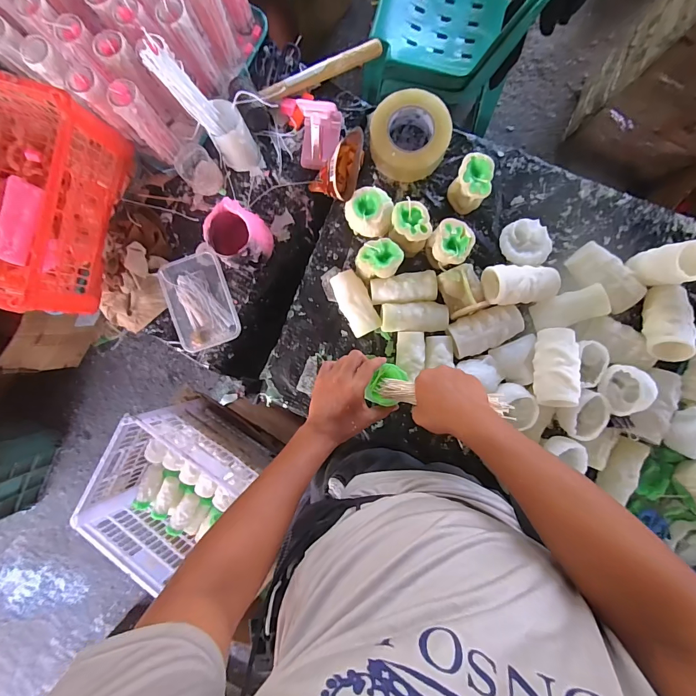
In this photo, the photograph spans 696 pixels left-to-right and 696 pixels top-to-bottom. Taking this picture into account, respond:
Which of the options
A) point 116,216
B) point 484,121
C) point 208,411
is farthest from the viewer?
point 484,121

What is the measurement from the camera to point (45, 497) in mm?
1360

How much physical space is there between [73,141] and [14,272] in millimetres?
289

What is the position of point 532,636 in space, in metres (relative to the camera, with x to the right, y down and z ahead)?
(0.134, 0.210, 0.268)

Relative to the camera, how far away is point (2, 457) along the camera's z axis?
1139 mm

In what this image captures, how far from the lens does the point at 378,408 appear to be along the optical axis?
558mm

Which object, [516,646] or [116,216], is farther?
[116,216]

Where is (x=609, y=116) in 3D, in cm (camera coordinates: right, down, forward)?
(78.4, -69.6, 110.5)

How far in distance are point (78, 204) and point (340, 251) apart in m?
0.422

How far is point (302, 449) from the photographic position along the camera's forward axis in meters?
0.501

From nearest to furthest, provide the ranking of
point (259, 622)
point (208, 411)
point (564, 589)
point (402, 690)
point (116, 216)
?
point (402, 690)
point (564, 589)
point (259, 622)
point (116, 216)
point (208, 411)

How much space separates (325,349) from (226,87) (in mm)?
509

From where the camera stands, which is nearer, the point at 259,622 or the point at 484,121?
the point at 259,622

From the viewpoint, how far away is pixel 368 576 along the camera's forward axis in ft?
1.097

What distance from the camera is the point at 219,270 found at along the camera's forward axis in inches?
25.29

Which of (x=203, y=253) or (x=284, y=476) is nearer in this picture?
(x=284, y=476)

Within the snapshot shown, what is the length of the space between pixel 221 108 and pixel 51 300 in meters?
0.401

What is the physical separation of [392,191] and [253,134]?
0.276 m

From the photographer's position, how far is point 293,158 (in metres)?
0.675

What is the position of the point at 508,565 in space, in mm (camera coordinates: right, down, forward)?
(145, 195, 331)

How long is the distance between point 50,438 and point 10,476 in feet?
0.500

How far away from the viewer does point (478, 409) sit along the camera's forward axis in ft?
1.466

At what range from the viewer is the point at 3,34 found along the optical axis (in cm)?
54.8
